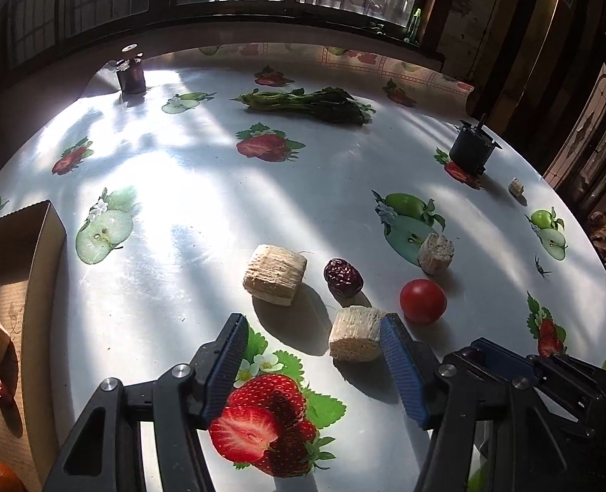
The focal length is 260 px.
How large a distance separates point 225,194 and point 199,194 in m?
0.024

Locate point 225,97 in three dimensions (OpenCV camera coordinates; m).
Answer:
(-0.123, -0.233, 0.355)

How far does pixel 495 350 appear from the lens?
0.128 meters

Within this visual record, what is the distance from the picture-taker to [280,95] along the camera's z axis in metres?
0.324

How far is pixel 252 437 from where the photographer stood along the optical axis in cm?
10.9

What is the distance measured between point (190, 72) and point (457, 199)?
548 mm

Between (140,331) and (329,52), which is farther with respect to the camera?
(329,52)

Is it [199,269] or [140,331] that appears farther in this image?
[199,269]

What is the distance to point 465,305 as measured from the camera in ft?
0.580

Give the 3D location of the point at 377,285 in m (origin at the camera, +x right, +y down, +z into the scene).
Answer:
(0.052, 0.028, 0.179)

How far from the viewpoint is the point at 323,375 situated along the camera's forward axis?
0.136 m

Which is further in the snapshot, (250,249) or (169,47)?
(169,47)

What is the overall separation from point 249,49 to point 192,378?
572 mm

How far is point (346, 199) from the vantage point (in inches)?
9.09

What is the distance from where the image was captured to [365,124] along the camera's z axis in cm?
34.7

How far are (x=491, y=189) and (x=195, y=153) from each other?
39.0cm

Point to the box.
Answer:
(37, 269)

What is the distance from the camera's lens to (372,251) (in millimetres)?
197
